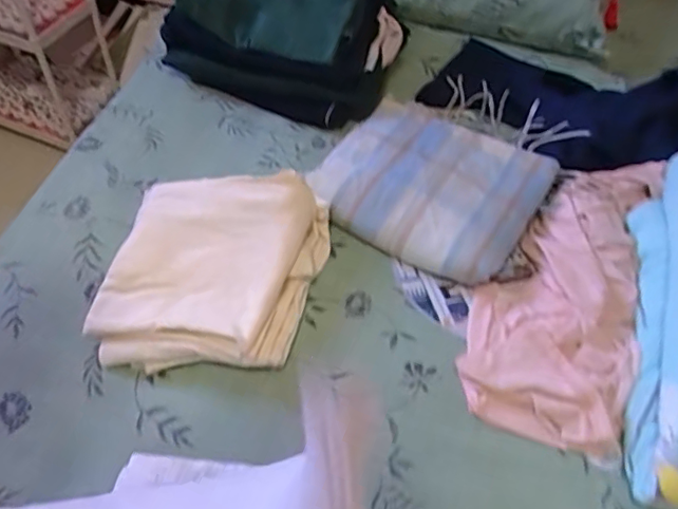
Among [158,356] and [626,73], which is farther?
[626,73]

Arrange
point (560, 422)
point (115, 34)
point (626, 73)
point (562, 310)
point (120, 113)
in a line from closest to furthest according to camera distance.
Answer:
point (560, 422) < point (562, 310) < point (120, 113) < point (626, 73) < point (115, 34)

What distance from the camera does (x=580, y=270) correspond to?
0.694m

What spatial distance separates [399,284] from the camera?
0.702m

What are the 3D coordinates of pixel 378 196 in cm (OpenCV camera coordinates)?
(4.8, -7.0, 72.3)

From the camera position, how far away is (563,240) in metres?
0.721

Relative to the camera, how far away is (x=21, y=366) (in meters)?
0.626

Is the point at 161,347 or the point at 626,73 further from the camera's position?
the point at 626,73

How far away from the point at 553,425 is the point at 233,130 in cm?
54.7

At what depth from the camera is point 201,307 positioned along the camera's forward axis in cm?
61.9

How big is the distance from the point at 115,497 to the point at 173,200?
333 mm

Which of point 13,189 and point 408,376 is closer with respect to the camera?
point 408,376

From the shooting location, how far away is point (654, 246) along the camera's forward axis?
0.709m

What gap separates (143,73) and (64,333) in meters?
0.427

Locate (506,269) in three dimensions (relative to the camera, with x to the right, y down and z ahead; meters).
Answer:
(0.208, 0.019, 0.739)

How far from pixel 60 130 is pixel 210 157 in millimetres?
691

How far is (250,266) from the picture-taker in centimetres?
64.9

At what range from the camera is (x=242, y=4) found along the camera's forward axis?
0.826 m

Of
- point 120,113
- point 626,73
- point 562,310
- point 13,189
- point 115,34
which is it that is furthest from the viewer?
point 115,34

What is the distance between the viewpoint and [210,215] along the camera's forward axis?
67.6 centimetres

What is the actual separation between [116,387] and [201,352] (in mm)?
101

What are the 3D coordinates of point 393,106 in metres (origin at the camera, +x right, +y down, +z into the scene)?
(0.075, -0.204, 0.819)

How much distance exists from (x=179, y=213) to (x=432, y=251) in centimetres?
29.7
